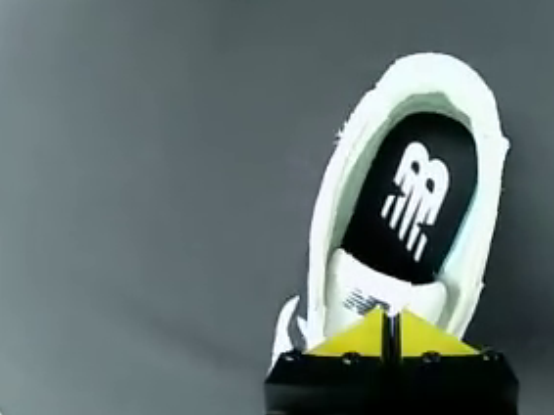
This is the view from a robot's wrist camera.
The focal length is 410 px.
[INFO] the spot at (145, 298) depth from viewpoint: 33 centimetres.
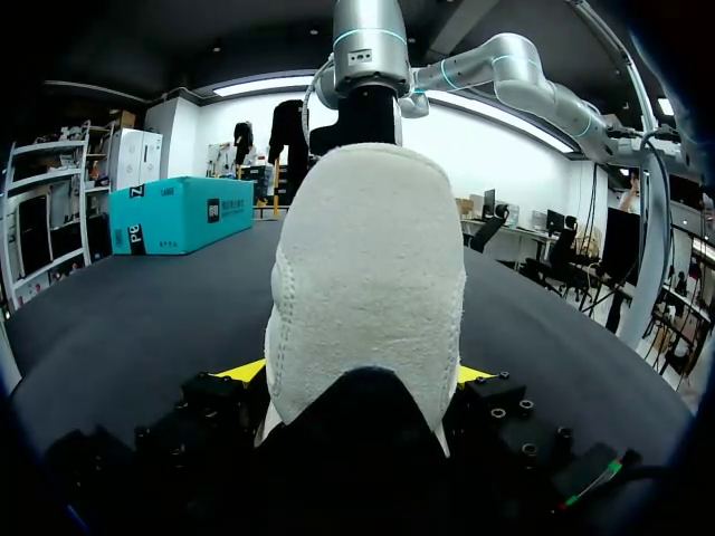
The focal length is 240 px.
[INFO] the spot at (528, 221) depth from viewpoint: 331 centimetres.
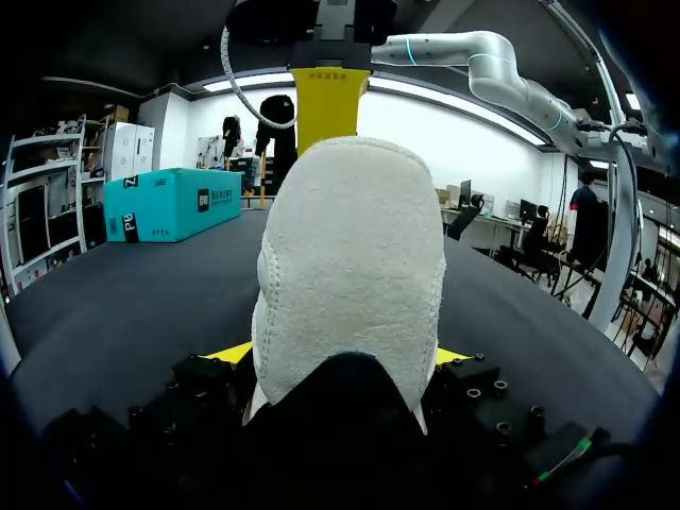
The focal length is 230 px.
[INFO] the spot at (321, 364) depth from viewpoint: 6 centimetres.
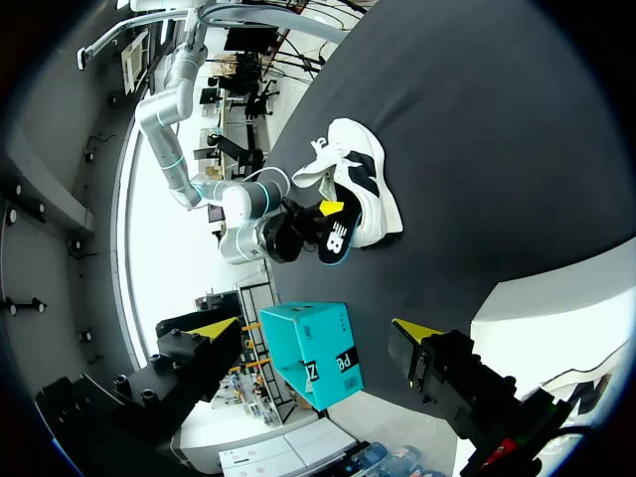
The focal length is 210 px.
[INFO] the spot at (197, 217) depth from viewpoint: 298 centimetres.
